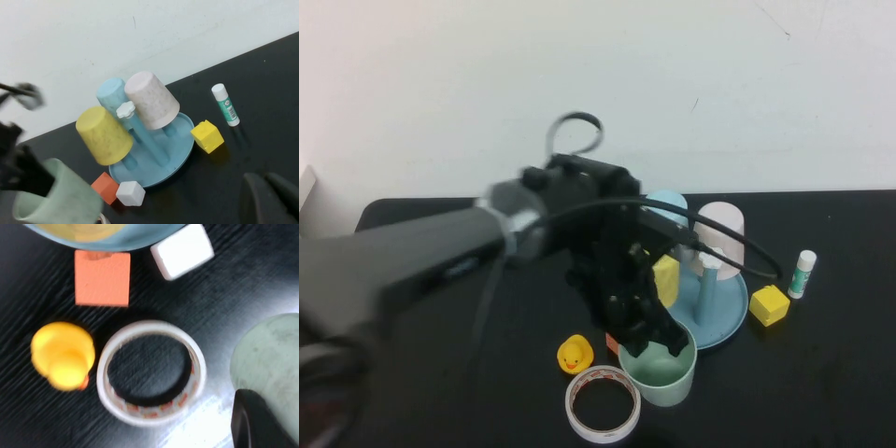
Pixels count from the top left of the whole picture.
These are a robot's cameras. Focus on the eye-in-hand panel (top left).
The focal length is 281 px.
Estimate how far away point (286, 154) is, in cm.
34.5
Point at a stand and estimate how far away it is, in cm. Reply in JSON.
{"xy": [185, 147], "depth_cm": 42.3}
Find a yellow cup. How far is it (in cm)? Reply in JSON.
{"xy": [103, 134], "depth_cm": 36.3}
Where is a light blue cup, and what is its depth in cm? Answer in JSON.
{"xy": [109, 93], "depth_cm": 42.4}
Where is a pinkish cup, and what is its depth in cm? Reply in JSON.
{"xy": [152, 100], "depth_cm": 39.7}
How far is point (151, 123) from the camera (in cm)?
41.6
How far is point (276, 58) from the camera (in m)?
0.477
